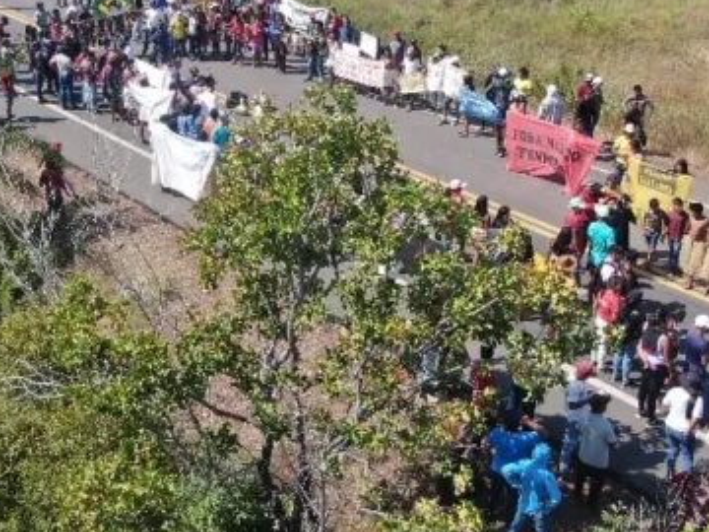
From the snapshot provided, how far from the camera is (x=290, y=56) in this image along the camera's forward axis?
27207 mm

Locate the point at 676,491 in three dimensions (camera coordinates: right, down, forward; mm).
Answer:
(3014, 2110, 11795)

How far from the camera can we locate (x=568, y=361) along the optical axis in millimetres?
10076

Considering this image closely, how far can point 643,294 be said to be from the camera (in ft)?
53.7

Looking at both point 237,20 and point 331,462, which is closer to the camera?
point 331,462

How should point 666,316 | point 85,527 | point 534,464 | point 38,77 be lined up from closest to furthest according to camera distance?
point 85,527 < point 534,464 < point 666,316 < point 38,77

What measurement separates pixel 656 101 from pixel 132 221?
431 inches

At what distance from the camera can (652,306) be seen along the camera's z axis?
16122 mm

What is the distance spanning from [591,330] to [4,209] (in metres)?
9.60

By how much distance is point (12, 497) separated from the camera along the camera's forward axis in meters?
12.8

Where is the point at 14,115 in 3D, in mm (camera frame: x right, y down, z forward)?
(-6615, -2930, 23395)

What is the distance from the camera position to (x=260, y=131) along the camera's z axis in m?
10.2

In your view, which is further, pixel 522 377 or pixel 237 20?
pixel 237 20

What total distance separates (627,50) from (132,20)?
11244mm

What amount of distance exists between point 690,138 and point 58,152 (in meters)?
10.8

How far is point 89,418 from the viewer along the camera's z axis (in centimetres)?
1028

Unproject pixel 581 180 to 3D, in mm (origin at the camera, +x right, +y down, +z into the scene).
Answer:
(3536, -1342, 19251)

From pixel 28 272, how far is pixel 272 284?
298 inches

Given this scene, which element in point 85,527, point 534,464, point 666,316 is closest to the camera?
point 85,527

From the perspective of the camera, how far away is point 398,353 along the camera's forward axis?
383 inches

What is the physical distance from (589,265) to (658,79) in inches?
442

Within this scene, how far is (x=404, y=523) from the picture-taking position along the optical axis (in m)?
9.08

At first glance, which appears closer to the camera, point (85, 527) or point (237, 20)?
point (85, 527)
